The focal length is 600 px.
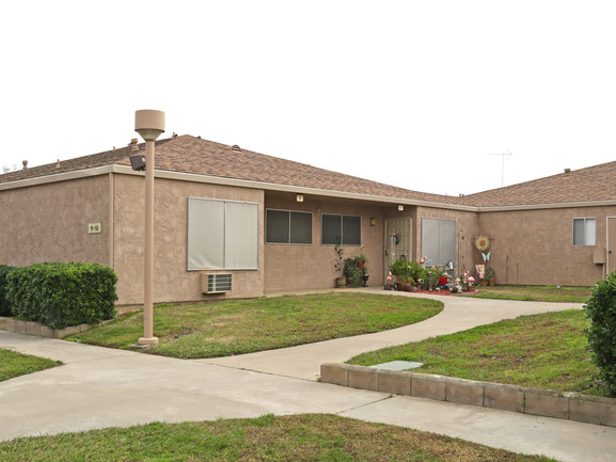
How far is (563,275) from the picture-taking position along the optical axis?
20281 millimetres

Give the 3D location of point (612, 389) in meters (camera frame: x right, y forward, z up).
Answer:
(2.53, 4.94, -1.32)

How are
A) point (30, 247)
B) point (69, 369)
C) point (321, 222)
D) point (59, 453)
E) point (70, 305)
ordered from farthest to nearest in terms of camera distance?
point (321, 222) > point (30, 247) > point (70, 305) > point (69, 369) > point (59, 453)

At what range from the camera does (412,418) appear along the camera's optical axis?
5.00 m

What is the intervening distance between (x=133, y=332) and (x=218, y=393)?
456cm

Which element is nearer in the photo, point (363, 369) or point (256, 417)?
point (256, 417)

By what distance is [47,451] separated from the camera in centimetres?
405

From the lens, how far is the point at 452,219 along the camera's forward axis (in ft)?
69.8

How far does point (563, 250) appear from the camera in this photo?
66.4 ft

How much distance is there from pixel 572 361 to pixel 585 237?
48.4 feet

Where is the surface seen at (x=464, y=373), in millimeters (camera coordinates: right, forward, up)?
(1596, 6084, -1455)

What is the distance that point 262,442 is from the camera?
4243 mm

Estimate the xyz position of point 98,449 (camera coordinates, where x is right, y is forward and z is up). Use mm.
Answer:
(-1409, 4090, -1474)

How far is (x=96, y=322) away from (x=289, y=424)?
723 centimetres

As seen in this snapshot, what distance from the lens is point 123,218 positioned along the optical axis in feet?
41.4

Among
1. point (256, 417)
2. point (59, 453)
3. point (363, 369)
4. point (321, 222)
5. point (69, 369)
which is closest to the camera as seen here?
point (59, 453)

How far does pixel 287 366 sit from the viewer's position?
7.50 m

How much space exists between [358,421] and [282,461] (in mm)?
1134

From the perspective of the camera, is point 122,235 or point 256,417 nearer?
point 256,417

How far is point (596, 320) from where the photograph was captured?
16.5ft

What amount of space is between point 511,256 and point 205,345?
15542mm

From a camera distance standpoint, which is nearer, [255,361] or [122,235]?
[255,361]

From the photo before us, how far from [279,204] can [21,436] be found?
43.6 ft
